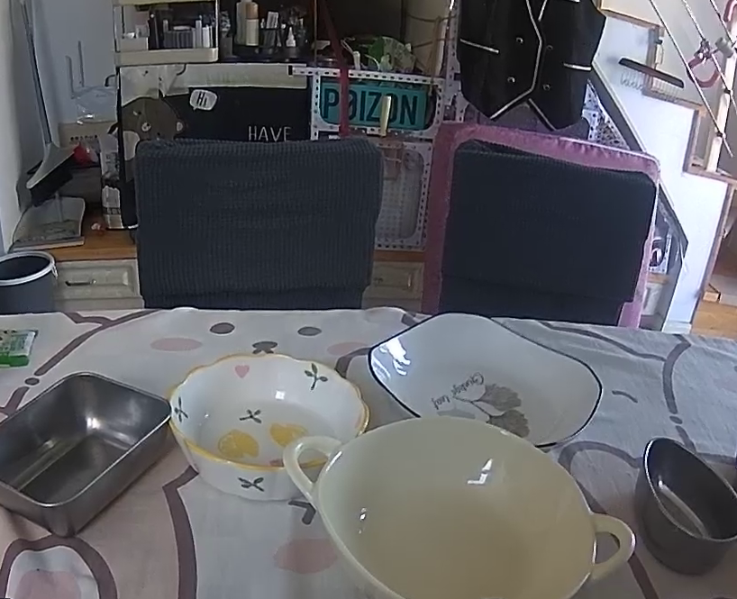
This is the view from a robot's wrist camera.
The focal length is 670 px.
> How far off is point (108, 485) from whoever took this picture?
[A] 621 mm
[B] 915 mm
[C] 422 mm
C
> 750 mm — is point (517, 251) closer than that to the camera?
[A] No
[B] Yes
A
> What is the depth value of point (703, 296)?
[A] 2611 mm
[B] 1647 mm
A
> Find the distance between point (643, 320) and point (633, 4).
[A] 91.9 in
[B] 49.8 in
B
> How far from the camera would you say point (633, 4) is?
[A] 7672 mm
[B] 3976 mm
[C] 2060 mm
C
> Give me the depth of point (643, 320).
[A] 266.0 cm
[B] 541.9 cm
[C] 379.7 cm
A
